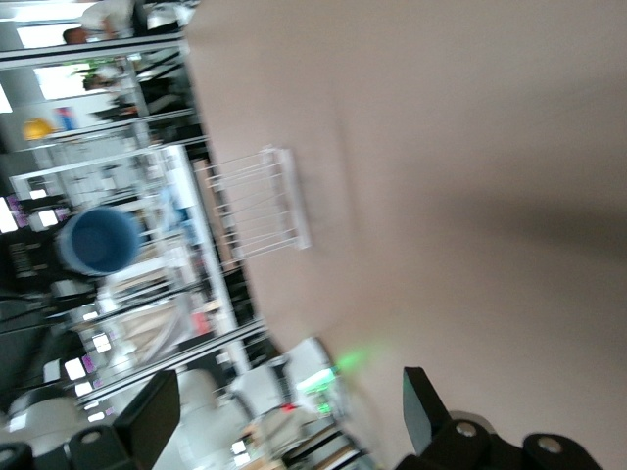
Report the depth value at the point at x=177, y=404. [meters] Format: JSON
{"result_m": 0.148}
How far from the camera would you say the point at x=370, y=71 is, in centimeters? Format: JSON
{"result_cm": 49.8}
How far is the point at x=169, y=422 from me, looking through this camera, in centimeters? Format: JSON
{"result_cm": 14.1}
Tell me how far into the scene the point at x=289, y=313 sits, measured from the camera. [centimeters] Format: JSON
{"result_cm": 120.5}
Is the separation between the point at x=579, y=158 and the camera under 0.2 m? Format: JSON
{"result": false}
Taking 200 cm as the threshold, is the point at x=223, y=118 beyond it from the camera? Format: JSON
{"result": false}
